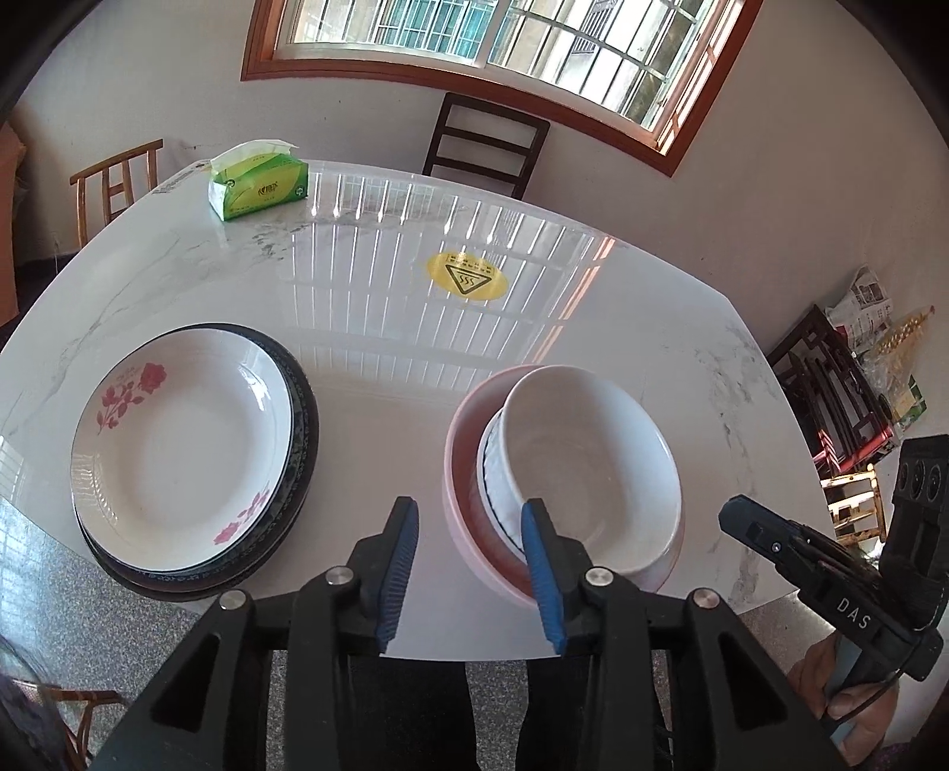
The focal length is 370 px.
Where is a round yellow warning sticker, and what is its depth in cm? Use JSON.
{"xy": [469, 284], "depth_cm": 38.8}
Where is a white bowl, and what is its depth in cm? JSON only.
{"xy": [588, 469], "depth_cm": 20.3}
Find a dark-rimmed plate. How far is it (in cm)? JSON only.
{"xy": [303, 414], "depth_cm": 20.7}
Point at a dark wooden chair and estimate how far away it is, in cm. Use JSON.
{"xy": [487, 145], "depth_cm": 92.5}
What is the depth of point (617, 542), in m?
0.173
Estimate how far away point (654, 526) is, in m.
0.168
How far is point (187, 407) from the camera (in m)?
0.200
